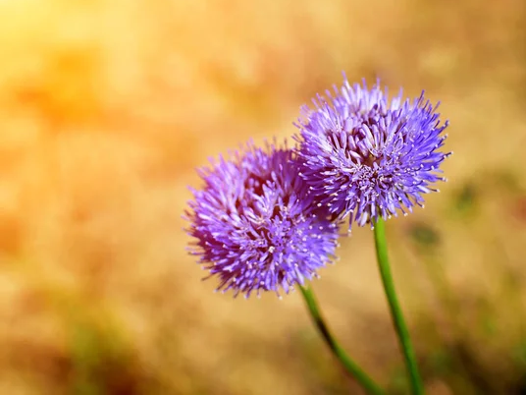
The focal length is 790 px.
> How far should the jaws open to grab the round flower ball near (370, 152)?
2.8 centimetres
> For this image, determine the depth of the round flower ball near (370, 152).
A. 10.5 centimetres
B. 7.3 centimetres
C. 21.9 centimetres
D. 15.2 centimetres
D. 15.2 centimetres
